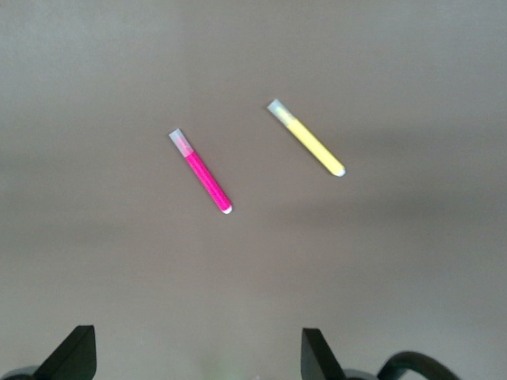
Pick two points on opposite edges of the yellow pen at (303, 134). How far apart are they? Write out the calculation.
True size: about 13.3 cm
Edge pixels: (271, 102), (343, 175)
Apparent size = sqrt((343 - 271)^2 + (175 - 102)^2) = 103 px
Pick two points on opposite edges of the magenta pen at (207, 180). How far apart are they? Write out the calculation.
True size: about 13.1 cm
Edge pixels: (174, 132), (229, 212)
Apparent size = sqrt((229 - 174)^2 + (212 - 132)^2) = 97 px
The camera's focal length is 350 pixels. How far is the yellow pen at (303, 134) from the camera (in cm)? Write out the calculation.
Depth = focal length * true size / apparent size = 350 * 13.3 / 103 = 45.2 cm
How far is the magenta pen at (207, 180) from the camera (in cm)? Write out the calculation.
Depth = focal length * true size / apparent size = 350 * 13.1 / 97 = 47.3 cm
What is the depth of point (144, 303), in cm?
55.8
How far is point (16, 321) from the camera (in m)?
0.586
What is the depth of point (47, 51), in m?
0.423
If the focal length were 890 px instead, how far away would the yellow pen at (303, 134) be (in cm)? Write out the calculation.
Depth = focal length * true size / apparent size = 890 * 13.3 / 103 = 114.9 cm
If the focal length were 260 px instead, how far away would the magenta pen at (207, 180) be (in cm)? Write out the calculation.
Depth = focal length * true size / apparent size = 260 * 13.1 / 97 = 35.1 cm
